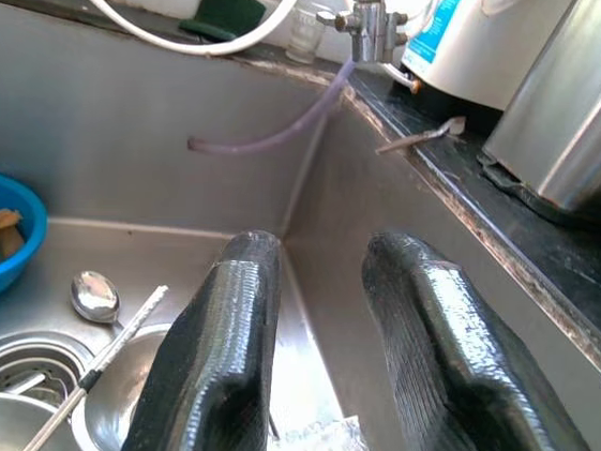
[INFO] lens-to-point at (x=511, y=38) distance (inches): 15
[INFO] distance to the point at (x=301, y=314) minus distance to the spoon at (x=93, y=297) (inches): 3
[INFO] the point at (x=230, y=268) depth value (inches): 3
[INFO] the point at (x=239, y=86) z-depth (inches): 17
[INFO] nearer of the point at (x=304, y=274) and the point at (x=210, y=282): point at (x=210, y=282)
